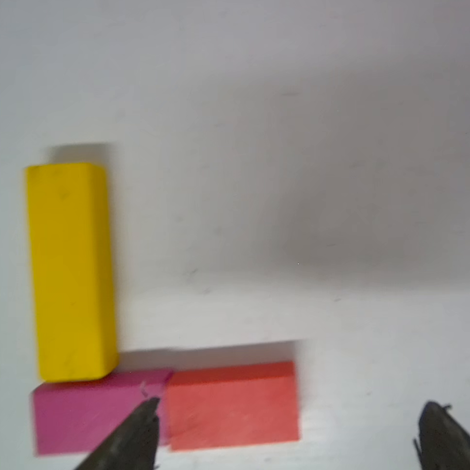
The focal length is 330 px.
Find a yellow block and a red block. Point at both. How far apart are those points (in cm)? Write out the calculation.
Yellow block: at (68, 196), depth ≈ 14.0 cm
Red block: at (229, 406), depth ≈ 14.6 cm
Difference in the image plane ≈ 11.1 cm
Depth difference = 14.6 − 14.0 = 0.6 cm
Straight-line distance = √(difference in the image plane² + depth difference²) = √(11.1² + 0.6²) = 11.1 cm
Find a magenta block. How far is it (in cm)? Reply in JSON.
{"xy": [78, 410], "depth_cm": 14.5}
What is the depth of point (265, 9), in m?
0.151
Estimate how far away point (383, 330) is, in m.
0.158
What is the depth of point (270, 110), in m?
0.153
